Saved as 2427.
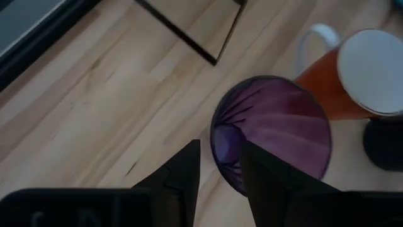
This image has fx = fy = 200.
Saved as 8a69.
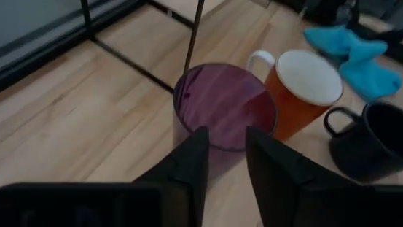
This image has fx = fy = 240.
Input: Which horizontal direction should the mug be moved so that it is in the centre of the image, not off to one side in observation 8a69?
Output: left
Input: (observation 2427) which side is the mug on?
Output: right
